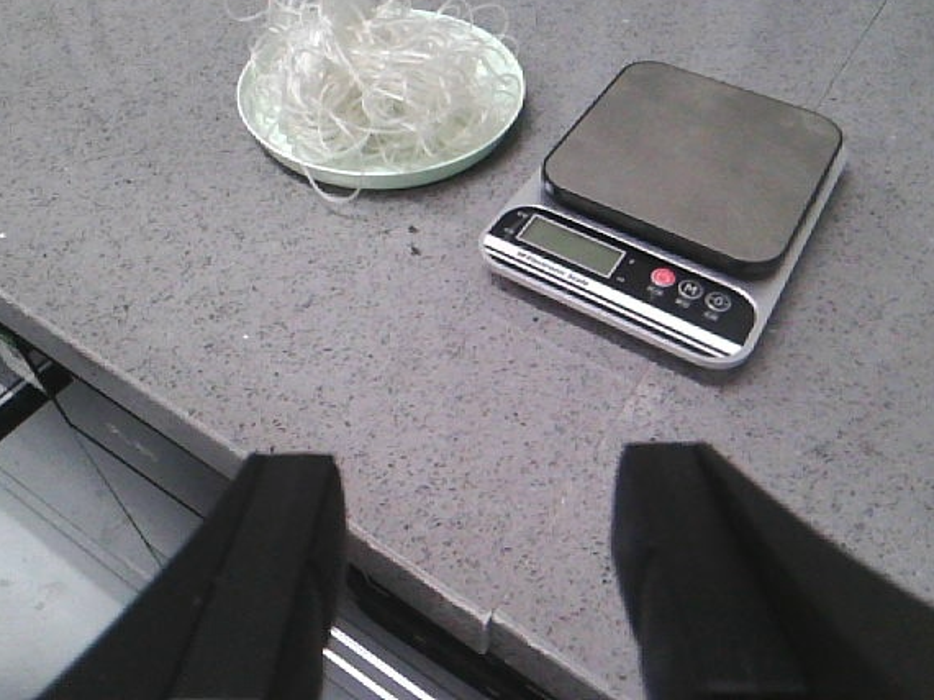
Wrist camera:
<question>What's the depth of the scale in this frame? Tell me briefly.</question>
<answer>41.8 centimetres, roughly.</answer>
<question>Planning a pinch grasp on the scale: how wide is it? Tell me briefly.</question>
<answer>My estimate is 14.0 centimetres.</answer>
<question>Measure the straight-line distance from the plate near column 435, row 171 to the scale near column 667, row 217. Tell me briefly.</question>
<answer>It's about 13.5 centimetres.</answer>
